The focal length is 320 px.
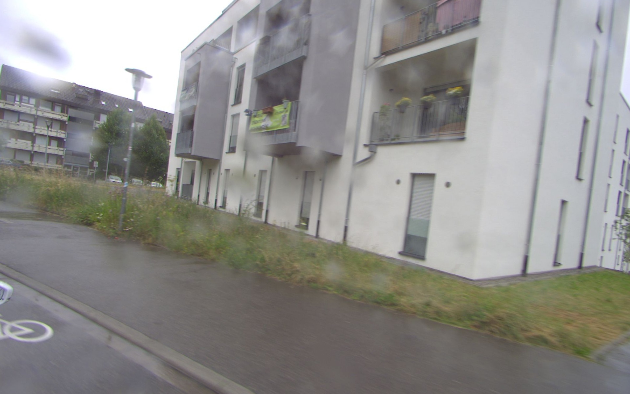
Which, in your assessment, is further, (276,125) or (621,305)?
(276,125)

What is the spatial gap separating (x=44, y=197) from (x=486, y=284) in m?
13.7

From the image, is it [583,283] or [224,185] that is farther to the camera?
[224,185]

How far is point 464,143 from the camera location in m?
8.52

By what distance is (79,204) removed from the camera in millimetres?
10825

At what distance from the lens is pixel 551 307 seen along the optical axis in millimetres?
6489

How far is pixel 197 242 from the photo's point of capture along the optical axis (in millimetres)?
7650

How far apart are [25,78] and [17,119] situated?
7759 millimetres

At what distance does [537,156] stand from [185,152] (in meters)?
19.0

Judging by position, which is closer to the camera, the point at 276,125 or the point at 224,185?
the point at 276,125

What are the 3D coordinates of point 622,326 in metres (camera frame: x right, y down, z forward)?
(5.36, 2.03, 5.66)

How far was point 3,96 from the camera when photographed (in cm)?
4861

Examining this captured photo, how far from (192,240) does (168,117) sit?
69700 millimetres

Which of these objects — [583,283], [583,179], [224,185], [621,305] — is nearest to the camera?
[621,305]

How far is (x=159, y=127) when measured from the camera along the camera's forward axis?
57.5 meters

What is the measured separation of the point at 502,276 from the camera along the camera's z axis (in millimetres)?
9152

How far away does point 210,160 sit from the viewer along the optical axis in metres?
22.9

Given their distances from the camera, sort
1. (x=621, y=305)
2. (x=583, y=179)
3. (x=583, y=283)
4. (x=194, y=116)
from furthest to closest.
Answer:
(x=194, y=116) > (x=583, y=179) > (x=583, y=283) > (x=621, y=305)

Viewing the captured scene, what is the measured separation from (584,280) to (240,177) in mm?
16004

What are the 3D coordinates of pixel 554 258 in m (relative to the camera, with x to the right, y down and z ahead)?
(8.81, 1.86, 11.98)

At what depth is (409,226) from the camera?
977cm

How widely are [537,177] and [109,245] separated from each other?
12.1 meters

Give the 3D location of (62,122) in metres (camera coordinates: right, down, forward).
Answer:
(-41.98, -13.25, 53.46)
